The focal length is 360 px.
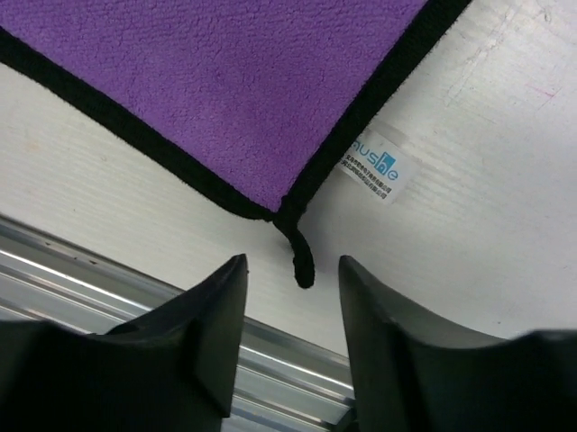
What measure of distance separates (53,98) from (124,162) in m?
0.039

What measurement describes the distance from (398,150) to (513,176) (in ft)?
0.157

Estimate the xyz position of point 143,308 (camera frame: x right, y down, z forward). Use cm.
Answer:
(-8.8, 5.0, 20.3)

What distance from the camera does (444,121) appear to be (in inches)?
5.32

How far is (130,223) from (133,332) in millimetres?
122

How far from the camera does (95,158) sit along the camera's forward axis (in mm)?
163

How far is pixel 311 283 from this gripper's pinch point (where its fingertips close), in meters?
0.034

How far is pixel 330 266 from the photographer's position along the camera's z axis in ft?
0.573

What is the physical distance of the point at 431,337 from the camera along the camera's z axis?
6.6 cm

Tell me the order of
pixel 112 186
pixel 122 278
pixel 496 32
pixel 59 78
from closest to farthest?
1. pixel 496 32
2. pixel 59 78
3. pixel 112 186
4. pixel 122 278

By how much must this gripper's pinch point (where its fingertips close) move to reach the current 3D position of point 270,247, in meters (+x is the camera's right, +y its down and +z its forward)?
(-0.011, -0.005, 0.025)

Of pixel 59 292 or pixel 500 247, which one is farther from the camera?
pixel 59 292

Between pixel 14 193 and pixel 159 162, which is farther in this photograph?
pixel 14 193

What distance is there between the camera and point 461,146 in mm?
139

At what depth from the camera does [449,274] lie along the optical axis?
0.168 metres

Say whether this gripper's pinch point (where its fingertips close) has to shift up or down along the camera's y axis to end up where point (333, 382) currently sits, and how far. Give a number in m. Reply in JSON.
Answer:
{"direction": "down", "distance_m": 0.079}

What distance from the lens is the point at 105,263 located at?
19.5 cm

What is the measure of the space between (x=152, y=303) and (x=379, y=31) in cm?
17.8

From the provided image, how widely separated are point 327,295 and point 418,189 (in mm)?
72

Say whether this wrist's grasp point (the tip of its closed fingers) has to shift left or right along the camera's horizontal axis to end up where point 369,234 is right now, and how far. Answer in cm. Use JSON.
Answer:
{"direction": "right", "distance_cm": 3.5}

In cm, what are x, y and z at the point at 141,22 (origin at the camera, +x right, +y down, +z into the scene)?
(-5.6, -7.2, 12.7)

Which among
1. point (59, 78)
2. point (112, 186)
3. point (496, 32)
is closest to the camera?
point (496, 32)

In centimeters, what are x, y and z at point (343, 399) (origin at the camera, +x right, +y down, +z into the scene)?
(3.0, 11.1, 21.9)

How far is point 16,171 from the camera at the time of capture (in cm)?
17.3

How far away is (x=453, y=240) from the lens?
15.9cm

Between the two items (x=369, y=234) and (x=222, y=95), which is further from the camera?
(x=369, y=234)

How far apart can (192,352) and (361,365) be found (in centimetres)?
5.2
